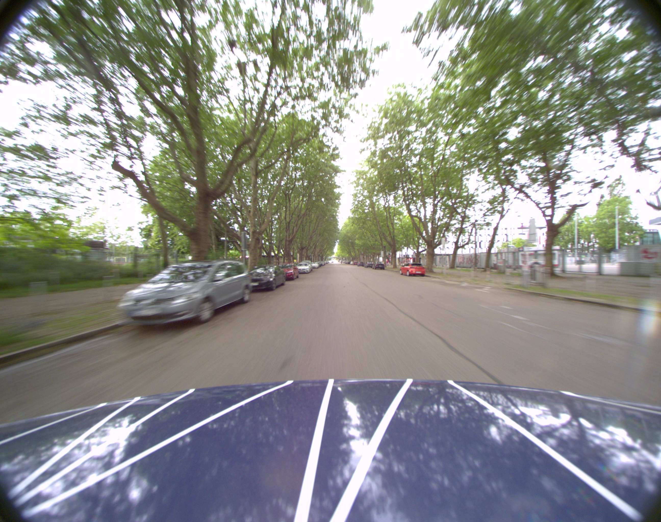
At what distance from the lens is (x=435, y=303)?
9.01 meters

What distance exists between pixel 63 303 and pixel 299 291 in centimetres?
929

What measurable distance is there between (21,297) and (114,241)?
4574 centimetres

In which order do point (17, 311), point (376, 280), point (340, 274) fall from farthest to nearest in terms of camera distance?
point (340, 274) → point (376, 280) → point (17, 311)

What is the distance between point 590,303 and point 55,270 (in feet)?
82.0

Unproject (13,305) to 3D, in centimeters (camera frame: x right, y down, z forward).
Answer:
(-1143, 150, 832)

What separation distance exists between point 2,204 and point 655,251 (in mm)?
50490

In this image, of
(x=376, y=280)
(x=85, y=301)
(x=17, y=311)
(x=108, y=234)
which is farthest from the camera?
(x=108, y=234)

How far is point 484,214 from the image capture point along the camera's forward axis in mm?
34115

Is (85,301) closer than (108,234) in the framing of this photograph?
Yes

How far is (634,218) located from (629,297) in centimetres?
8489

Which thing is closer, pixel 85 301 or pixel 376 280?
pixel 85 301

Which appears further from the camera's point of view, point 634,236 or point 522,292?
point 634,236

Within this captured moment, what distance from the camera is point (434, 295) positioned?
11.2m

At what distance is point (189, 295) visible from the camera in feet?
18.8

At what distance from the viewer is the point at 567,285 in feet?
49.4

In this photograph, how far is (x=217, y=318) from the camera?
23.6 ft

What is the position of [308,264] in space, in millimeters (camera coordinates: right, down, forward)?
(-3424, 179, 33652)

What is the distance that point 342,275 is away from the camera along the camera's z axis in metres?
25.5

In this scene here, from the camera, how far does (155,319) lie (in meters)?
5.19

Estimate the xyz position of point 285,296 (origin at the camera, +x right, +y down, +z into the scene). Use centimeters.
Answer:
(-224, 159, 1130)

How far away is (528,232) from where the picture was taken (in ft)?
40.5

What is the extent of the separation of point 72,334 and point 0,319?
11.4 feet
